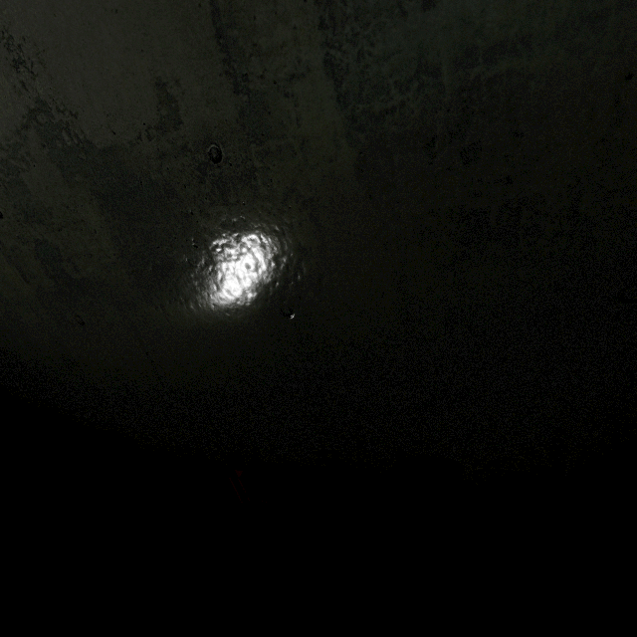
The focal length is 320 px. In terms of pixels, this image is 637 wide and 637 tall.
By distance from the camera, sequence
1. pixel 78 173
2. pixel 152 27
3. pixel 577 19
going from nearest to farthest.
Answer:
pixel 577 19
pixel 152 27
pixel 78 173

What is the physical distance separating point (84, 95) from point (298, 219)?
27.5 inches

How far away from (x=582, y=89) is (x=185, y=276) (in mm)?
1115

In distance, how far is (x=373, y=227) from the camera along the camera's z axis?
825 mm

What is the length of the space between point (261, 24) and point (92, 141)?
0.63 m

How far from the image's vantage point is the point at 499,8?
1.86ft

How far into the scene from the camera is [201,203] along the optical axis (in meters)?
0.95

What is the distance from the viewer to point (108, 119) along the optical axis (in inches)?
35.7

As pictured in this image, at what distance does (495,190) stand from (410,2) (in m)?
0.39

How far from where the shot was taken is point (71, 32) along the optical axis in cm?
82

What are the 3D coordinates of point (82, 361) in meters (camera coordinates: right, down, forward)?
(-1.18, 0.22, 1.59)

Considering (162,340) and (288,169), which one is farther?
(162,340)

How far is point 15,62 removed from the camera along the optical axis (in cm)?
91

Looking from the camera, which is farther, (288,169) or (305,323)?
(305,323)

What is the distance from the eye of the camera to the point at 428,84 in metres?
0.65

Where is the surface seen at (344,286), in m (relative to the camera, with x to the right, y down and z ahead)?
(0.08, -0.09, 0.93)

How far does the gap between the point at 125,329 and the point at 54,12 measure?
3.29 feet

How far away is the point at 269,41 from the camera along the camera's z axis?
70cm

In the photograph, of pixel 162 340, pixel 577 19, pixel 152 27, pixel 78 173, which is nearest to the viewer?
pixel 577 19

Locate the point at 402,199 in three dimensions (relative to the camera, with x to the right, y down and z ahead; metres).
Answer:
(0.20, -0.29, 0.77)

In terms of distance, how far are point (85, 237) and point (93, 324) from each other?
436 millimetres

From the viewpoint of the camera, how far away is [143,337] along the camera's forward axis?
4.42 ft

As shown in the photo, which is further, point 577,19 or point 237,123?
point 237,123
